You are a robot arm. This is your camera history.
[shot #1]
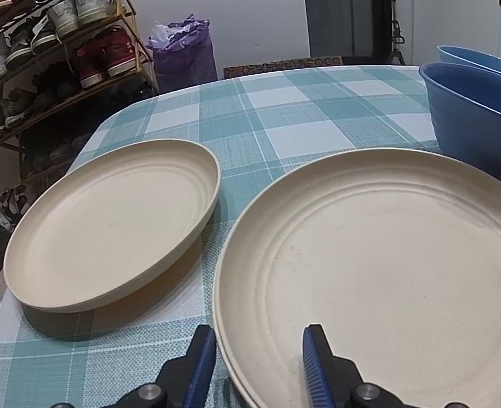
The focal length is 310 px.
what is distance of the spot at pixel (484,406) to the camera 0.081 meters.
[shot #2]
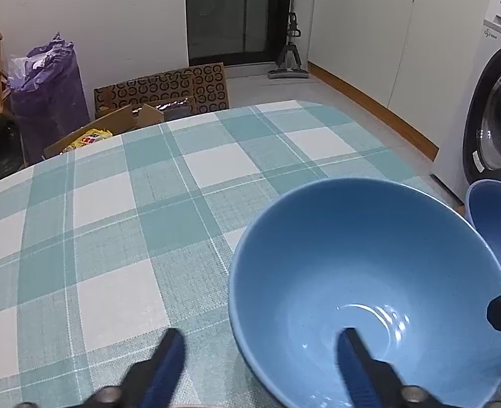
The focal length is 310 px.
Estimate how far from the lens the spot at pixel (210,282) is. Somewhere near 0.256 meters.
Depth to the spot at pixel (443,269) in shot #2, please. It's 0.185 meters away.
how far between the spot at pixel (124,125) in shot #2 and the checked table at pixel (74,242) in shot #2 0.680 meters
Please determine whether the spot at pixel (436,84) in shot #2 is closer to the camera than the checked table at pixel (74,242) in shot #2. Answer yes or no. No.
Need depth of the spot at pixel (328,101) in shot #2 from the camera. The spot at pixel (328,101) in shot #2 sits about 1.649 meters away.
